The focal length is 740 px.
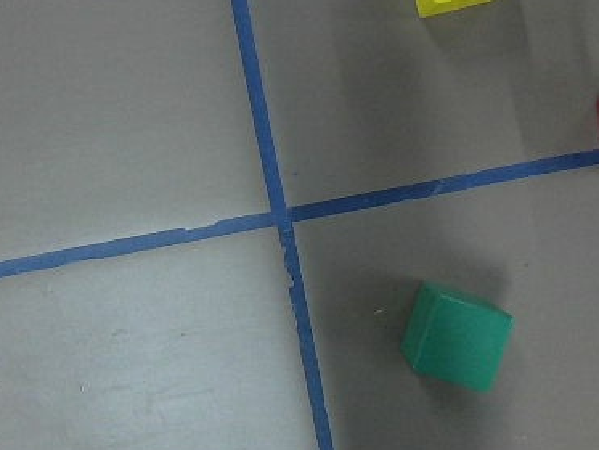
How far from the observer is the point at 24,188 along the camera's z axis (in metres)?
0.471

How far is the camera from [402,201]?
0.482 meters

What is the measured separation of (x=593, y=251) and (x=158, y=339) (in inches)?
11.53

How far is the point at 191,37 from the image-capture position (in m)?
0.465

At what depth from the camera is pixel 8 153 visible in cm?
46.8

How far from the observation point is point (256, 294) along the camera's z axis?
1.591 ft

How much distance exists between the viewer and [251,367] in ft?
1.609

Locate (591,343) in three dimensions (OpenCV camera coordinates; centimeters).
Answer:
(19.7, 8.0, 49.8)

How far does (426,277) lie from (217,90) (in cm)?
18.1

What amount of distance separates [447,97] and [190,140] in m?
0.166

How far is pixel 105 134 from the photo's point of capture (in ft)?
1.540

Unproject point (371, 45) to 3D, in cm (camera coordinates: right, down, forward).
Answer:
(4.6, -11.3, 47.0)

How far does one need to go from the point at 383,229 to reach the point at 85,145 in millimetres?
197

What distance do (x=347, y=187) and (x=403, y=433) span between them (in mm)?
171

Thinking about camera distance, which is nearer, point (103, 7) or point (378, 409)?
point (103, 7)

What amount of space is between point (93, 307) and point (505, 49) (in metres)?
0.312

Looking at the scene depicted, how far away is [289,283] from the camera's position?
1.591 feet

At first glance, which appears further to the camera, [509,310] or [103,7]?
[509,310]

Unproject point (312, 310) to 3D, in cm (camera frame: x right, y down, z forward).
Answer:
(0.8, 5.7, 48.7)

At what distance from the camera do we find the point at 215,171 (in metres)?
0.475
